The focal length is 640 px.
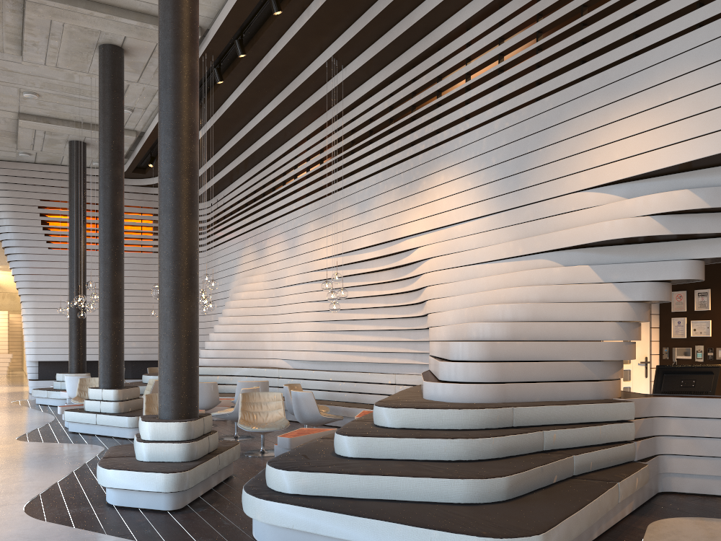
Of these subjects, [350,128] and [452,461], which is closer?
[452,461]

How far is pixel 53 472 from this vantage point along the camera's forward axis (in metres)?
6.74

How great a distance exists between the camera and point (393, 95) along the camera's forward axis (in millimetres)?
9653

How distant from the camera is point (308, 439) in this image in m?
7.12

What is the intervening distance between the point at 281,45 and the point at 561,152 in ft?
16.7

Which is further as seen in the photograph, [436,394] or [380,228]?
[380,228]

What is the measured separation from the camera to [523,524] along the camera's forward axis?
3.56 m

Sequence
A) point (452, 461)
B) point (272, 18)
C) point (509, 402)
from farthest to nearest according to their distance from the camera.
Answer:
point (272, 18)
point (509, 402)
point (452, 461)

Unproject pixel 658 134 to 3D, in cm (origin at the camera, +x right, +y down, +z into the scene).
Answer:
(251, -113, 553)

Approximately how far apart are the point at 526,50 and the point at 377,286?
13.8ft

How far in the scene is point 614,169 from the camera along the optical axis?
590cm

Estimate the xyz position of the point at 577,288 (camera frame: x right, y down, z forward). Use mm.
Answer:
(2043, 177, 6012)

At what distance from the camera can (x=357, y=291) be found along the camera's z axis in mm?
10432

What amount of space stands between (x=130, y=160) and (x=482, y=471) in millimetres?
14617

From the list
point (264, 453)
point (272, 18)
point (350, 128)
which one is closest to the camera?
point (264, 453)

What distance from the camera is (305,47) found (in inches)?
386

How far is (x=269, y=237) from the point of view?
1345 centimetres

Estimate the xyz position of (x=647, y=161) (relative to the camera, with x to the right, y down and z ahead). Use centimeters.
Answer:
(246, -92, 561)

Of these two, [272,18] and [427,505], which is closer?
[427,505]

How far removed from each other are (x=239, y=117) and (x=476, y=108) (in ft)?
20.7

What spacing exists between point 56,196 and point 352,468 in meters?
15.7

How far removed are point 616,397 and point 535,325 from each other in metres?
1.03

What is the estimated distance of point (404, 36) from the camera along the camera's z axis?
28.5ft
